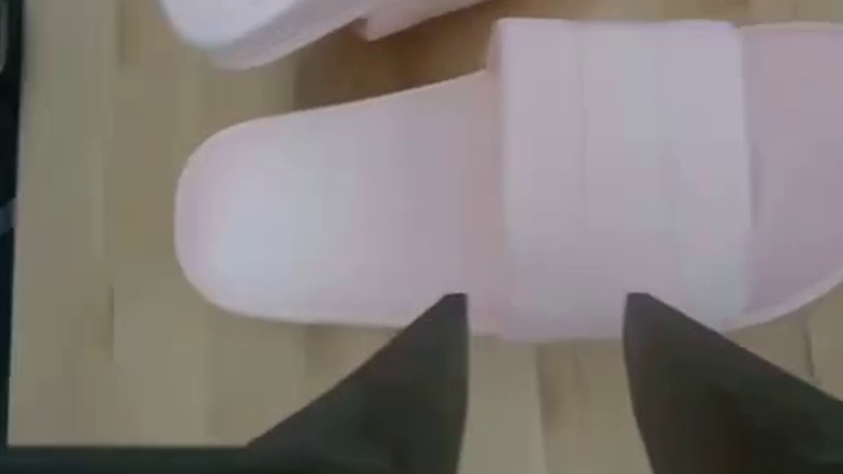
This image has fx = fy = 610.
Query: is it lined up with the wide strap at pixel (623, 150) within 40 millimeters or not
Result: yes
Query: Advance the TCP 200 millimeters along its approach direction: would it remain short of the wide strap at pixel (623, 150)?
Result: no
